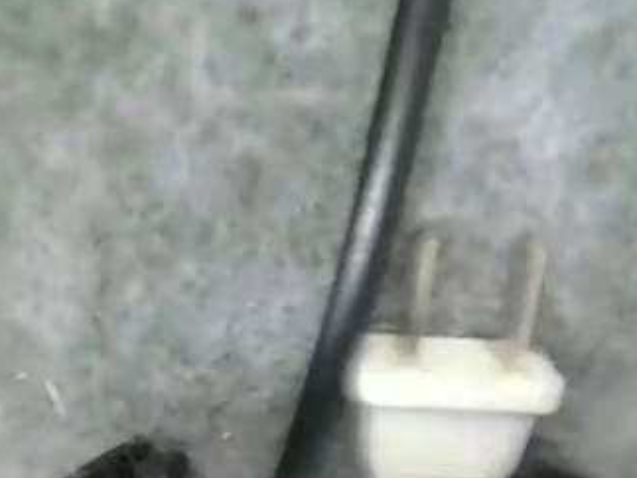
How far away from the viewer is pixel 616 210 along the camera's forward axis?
107mm

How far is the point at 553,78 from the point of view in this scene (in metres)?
0.101

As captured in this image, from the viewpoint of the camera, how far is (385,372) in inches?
3.96

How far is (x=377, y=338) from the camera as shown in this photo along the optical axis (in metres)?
0.108

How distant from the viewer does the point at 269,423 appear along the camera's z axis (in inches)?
4.41

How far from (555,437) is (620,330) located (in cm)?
1.6

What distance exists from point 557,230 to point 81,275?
2.21 inches

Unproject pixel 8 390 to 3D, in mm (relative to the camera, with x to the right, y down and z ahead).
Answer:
(-38, 19, 108)

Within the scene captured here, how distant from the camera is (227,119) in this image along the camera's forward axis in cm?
9.9

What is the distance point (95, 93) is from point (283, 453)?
0.050m

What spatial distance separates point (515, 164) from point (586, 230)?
0.040 feet

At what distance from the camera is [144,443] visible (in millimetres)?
112

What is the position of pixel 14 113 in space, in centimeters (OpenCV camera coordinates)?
(-3.3, -1.4, 9.7)

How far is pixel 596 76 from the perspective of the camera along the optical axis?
101mm

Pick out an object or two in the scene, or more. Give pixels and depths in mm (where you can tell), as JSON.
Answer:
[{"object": "white two-prong plug", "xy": [452, 407], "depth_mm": 101}, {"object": "black cord", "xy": [391, 208]}]
